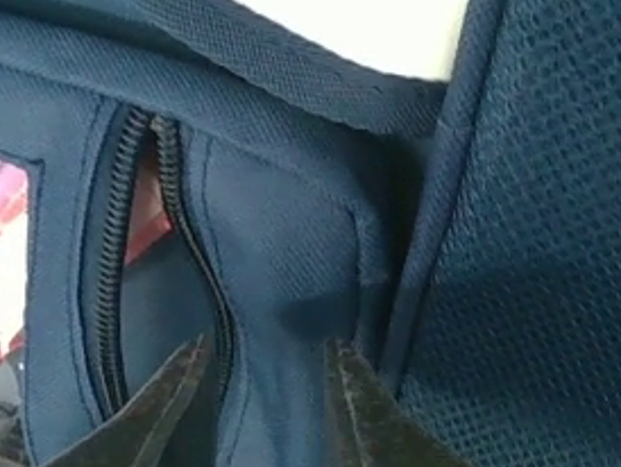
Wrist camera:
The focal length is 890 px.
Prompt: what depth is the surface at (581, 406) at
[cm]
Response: 14 centimeters

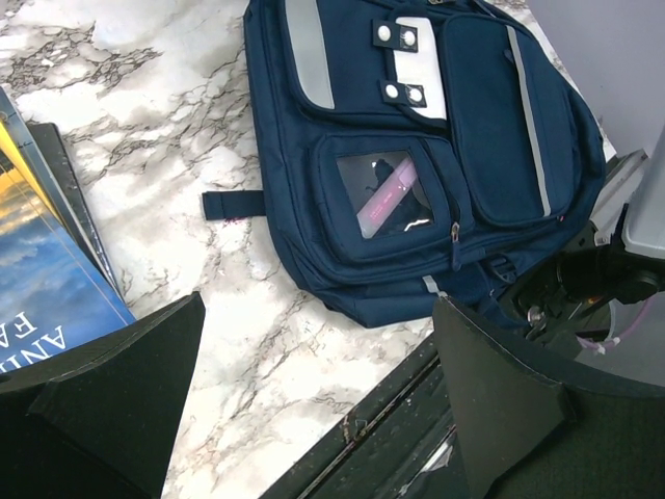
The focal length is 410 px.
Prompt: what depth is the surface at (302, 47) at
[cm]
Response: 35 centimeters

